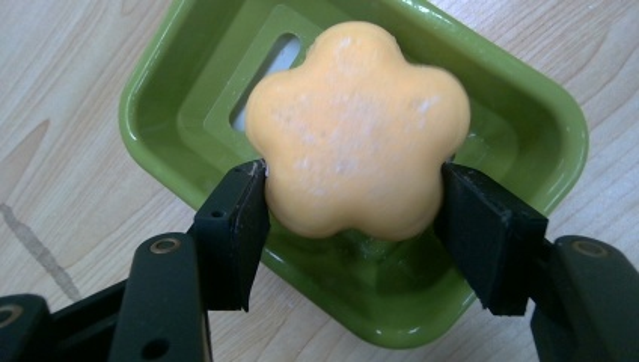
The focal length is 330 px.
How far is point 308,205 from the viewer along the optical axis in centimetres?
7.8

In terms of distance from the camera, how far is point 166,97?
12.1cm

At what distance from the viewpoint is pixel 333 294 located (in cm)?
10.5

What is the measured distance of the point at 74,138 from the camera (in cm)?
15.9

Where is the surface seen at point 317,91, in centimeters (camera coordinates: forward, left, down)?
(7.7, 0.1, -2.1)

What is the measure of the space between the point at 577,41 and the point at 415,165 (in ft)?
0.31

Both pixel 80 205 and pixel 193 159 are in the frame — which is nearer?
pixel 193 159

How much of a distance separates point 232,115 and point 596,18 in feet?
0.45

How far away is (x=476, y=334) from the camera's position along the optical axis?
130mm

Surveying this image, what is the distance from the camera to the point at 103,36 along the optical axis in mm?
152

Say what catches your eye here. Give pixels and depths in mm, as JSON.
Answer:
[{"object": "orange flower-shaped soap", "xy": [356, 128], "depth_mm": 75}, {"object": "green soap dish", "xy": [528, 113], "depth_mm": 97}]

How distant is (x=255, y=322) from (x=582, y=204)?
5.52 inches

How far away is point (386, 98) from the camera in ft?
0.24

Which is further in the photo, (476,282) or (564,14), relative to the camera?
(564,14)

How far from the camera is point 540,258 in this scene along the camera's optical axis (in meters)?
0.07

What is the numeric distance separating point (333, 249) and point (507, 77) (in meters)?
0.08

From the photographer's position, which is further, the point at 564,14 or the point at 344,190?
the point at 564,14

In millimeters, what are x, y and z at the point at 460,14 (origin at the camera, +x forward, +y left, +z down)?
(123, -53, -63)
